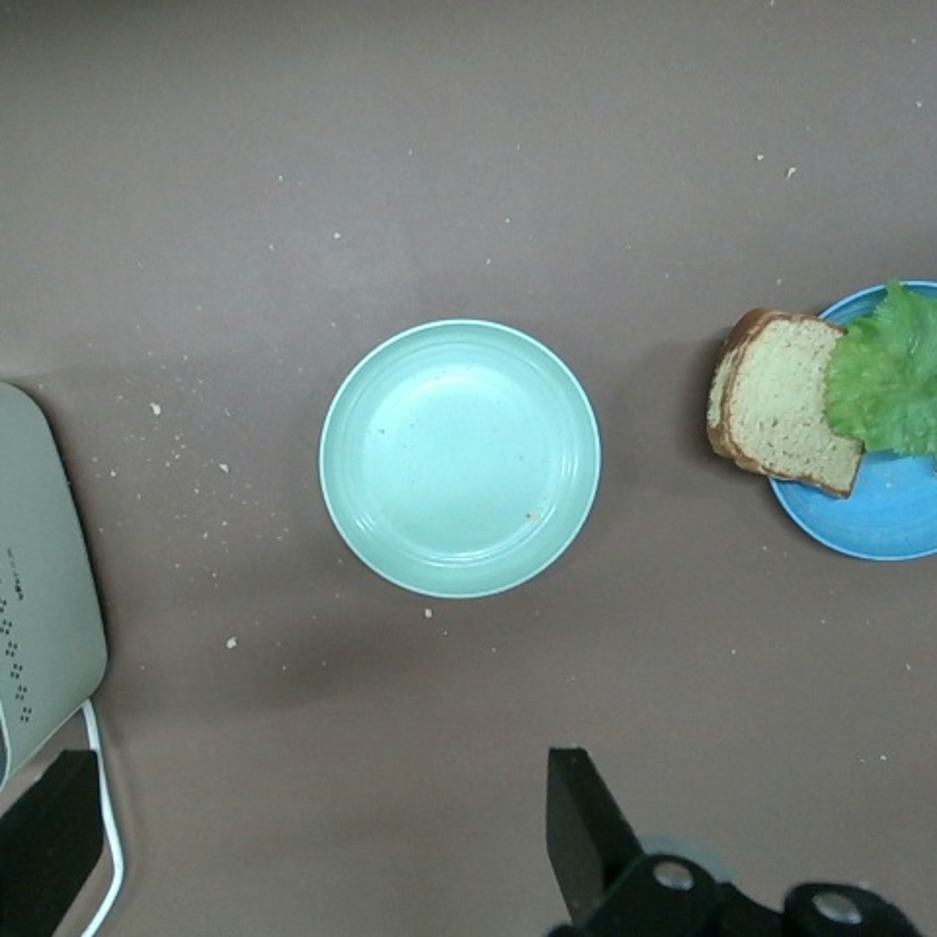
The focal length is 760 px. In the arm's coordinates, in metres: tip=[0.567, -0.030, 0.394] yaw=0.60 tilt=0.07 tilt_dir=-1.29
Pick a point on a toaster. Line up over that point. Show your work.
Toaster: pixel (0, 545)
Going straight down, the gripper lands at: (373, 477)
Gap right in the picture ~ -0.212 m
Gap up in the picture ~ -0.015 m
Picture right, in the arm's axes = (cos(yaw), sin(yaw)) = (cos(0.60), sin(0.60)) = (0.825, 0.565)
Picture up, in the arm's axes = (-sin(yaw), cos(yaw)) = (-0.565, 0.825)
Move = gap right * picture right + gap up * picture up = -0.212 * (0.825, 0.565) + (-0.015) * (-0.565, 0.825) = (-0.166, -0.132) m
Target = tip + move = (0.567, -0.030) + (-0.166, -0.132) = (0.401, -0.162) m
Distance to move = sqrt((-0.166)**2 + (-0.132)**2) = 0.212 m
Lined up before the move (within 0.02 m)? 0.212 >= 0.02, so no
